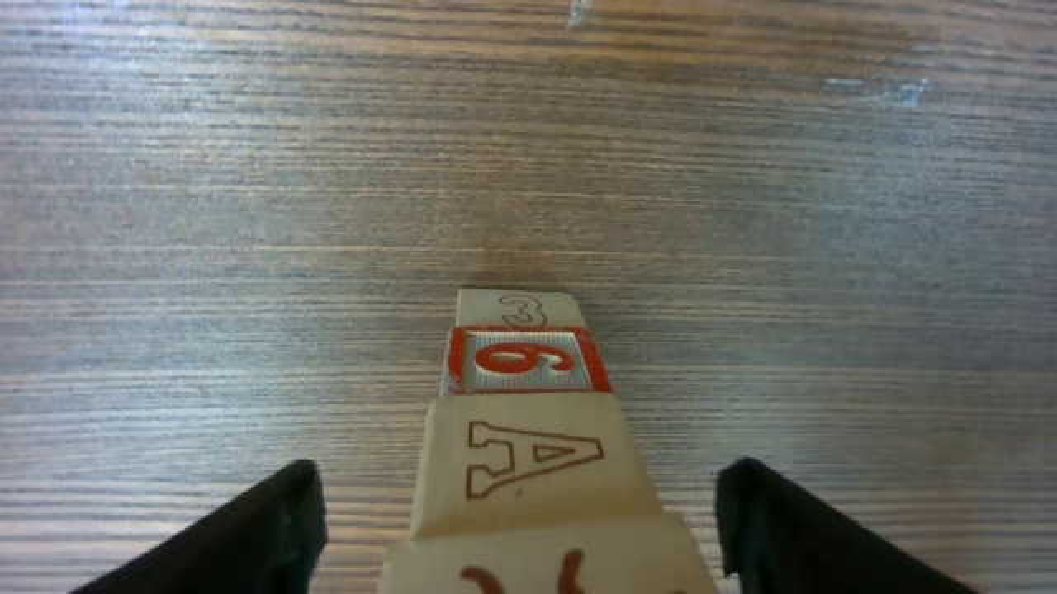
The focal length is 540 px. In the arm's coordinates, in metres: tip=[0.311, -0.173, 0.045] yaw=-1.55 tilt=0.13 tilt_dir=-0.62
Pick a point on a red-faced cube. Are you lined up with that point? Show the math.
Red-faced cube: at (527, 358)
Spot straight below the gripper: (510, 348)
Offset right in the image ≈ 0.001 m
Offset up in the image ≈ 0.021 m
Image right, in the arm's axes = (cos(yaw), sin(yaw)) = (cos(-1.55), sin(-1.55)) = (0.021, -1.000)
Image up, in the arm's axes = (-sin(yaw), cos(yaw)) = (1.000, 0.021)
Move = offset right × image right + offset up × image up = 0.001 × (0.021, -1.000) + 0.021 × (1.000, 0.021) = (0.021, -0.001) m
New position = tip + move = (0.311, -0.173) + (0.021, -0.001) = (0.332, -0.174) m
Distance to move = √(0.021² + (-0.001)²) = 0.021 m
Lined up (within 0.02 m)? 0.021 ≥ 0.02, so no
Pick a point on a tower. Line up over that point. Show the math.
Tower: at (527, 454)
Spot straight below the gripper: (510, 348)
Offset right in the image ≈ -0.001 m
Offset up in the image ≈ 0.020 m (as if seen from straight overhead; perspective puts the point's pixel below the landing spot)
Image right, in the arm's axes = (cos(yaw), sin(yaw)) = (cos(-1.55), sin(-1.55)) = (0.021, -1.000)
Image up, in the arm's axes = (-sin(yaw), cos(yaw)) = (1.000, 0.021)
Move = offset right × image right + offset up × image up = -0.001 × (0.021, -1.000) + 0.020 × (1.000, 0.021) = (0.020, 0.001) m
New position = tip + move = (0.311, -0.173) + (0.020, 0.001) = (0.331, -0.172) m
Distance to move = √(0.020² + 0.001²) = 0.02002 m
Lined up already (within 0.02 m)? 0.02002 ≥ 0.02, so no
